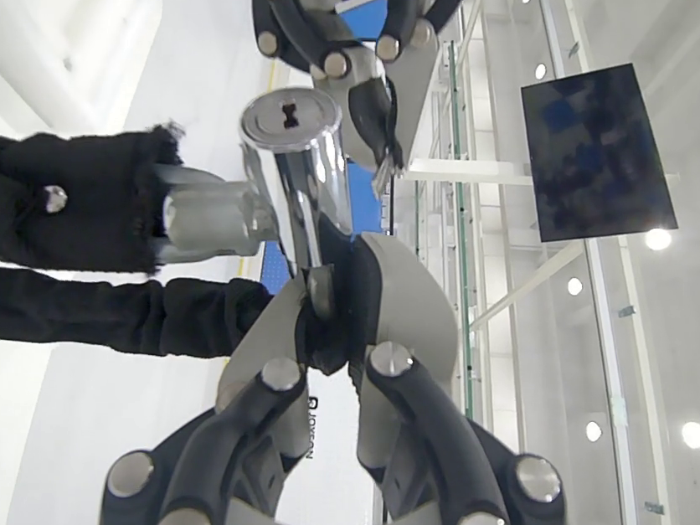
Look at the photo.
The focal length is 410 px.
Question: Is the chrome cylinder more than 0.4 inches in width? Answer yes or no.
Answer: Yes

